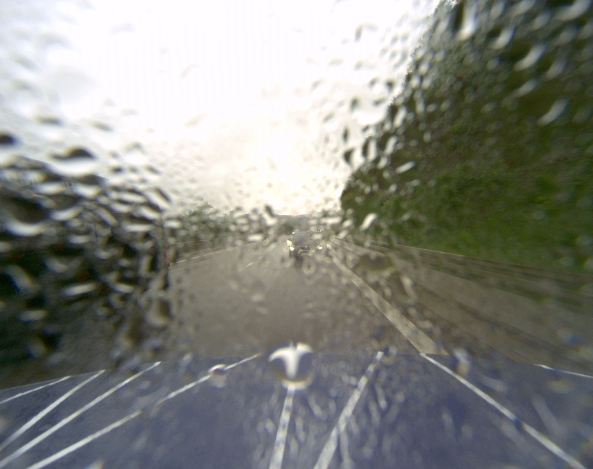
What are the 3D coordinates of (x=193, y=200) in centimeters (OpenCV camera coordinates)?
(-1639, -545, 3824)

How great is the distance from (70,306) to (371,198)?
1267 inches

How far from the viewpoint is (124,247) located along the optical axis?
4.50 metres

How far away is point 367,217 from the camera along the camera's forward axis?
24330 millimetres

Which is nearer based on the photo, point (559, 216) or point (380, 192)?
point (559, 216)

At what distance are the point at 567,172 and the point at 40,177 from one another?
1295cm

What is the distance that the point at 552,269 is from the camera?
454 cm

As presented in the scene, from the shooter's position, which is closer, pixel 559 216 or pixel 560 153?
pixel 559 216

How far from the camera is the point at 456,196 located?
1186cm

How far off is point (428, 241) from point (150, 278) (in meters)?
11.0

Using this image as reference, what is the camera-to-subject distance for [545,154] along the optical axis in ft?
27.5

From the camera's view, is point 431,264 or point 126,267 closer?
point 126,267

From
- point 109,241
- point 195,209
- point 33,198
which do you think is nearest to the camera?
point 33,198

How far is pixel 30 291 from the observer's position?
2.93m

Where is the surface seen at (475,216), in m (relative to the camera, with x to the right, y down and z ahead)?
(7.06, -0.72, 9.16)

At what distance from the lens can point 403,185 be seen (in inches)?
858

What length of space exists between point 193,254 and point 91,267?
42.3 ft

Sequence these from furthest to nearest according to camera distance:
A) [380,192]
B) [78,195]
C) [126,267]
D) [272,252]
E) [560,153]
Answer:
[380,192] > [272,252] > [560,153] > [126,267] > [78,195]

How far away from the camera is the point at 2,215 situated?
2800 millimetres

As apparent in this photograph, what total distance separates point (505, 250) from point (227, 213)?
5839 centimetres

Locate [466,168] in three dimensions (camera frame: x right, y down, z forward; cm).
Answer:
(839, -323, 1150)

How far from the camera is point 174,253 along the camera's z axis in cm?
1492

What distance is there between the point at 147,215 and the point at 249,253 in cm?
1211
